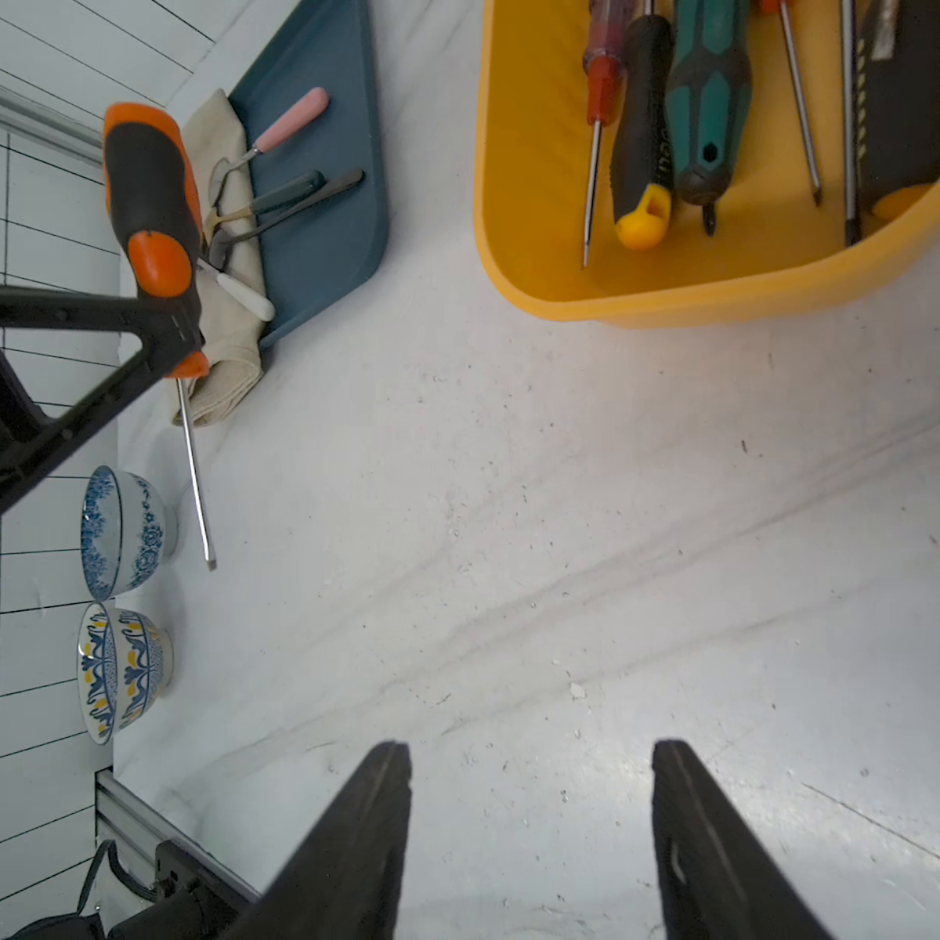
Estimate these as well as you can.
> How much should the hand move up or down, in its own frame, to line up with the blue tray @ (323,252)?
49 millimetres up.
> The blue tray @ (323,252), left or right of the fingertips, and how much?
153 millimetres left.
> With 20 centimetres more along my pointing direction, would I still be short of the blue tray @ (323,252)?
yes
